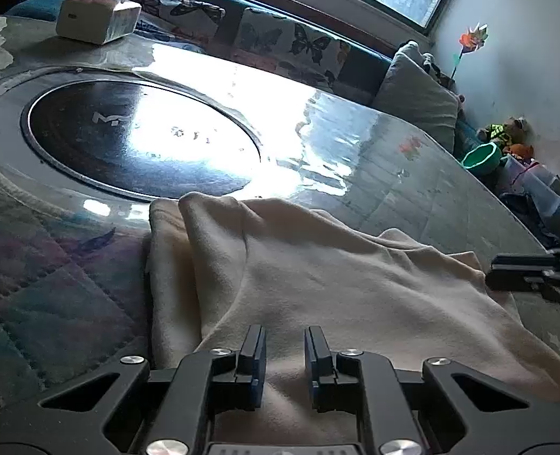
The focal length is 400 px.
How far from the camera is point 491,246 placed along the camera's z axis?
0.450 metres

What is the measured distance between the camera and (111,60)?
17.77 inches

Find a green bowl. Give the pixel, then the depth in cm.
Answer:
(482, 158), 208.3 cm

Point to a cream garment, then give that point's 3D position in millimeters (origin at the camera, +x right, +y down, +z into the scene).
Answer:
(326, 280), at (25, 28, 214)

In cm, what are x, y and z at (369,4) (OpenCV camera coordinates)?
(69.6, -175.2, 272.7)

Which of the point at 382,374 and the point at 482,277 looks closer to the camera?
the point at 382,374

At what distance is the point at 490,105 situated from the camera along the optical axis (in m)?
2.385

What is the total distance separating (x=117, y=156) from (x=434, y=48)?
331.5cm

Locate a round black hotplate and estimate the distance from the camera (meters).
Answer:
(142, 139), 0.322 meters

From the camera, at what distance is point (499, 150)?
77.72 inches

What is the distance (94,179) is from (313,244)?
0.500 ft

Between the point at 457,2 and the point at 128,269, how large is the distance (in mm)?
3473

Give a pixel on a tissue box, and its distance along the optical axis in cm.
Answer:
(98, 18), 45.5 cm

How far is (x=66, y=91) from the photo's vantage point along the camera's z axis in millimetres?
341

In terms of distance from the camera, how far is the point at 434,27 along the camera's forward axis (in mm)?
2931

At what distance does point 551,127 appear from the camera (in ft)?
6.395

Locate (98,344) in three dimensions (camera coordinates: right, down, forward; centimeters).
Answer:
(-7.9, 5.0, 15.6)

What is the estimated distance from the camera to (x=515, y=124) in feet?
6.971

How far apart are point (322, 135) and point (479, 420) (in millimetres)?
477

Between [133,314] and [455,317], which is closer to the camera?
[133,314]
